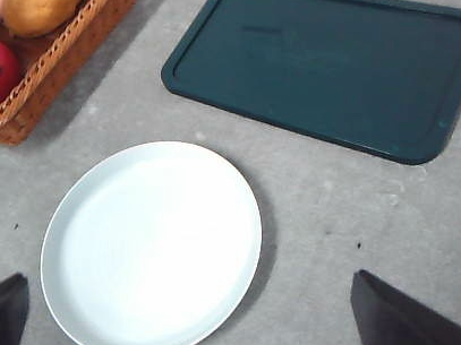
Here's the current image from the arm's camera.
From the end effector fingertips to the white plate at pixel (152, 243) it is 11.9 in.
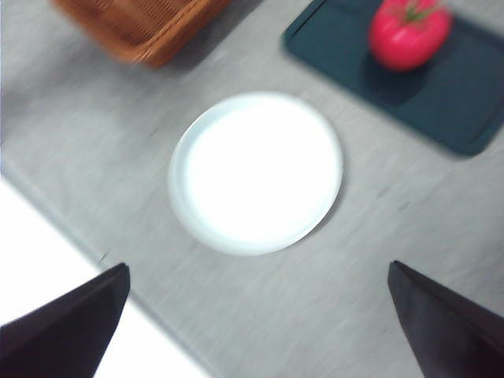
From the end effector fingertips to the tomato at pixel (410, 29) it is 13.3 in.
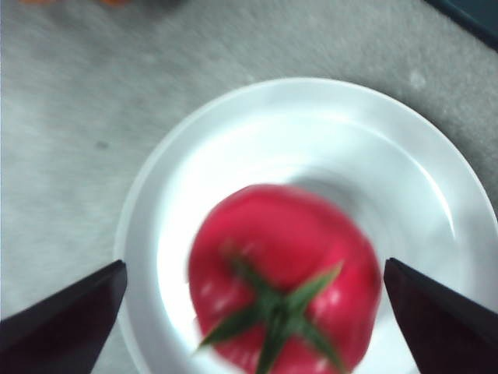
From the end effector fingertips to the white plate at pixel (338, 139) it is 3.6 in.
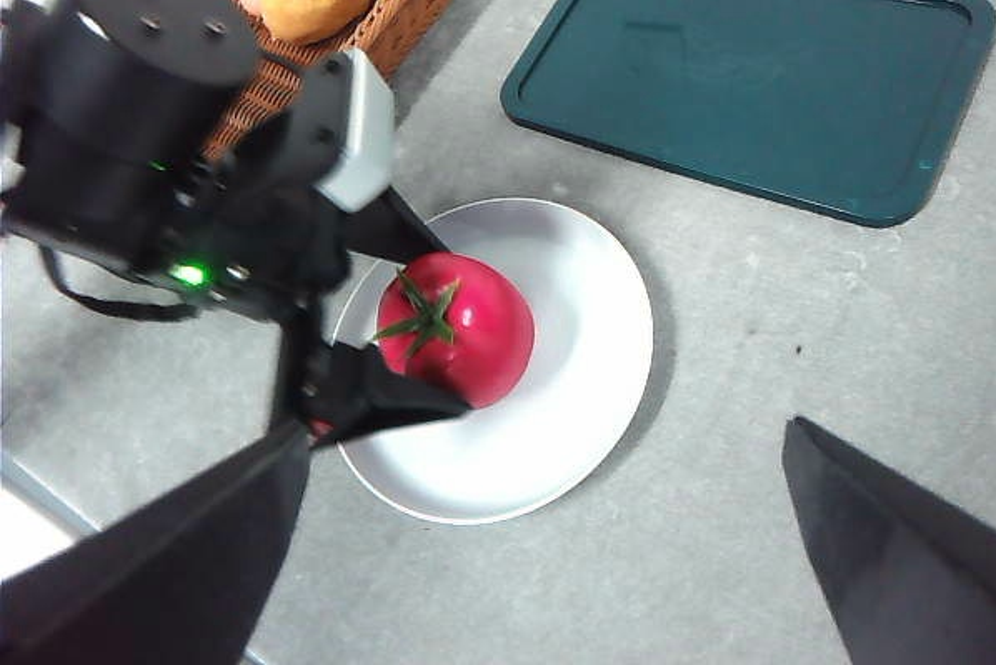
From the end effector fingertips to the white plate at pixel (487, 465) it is 10.8 in.
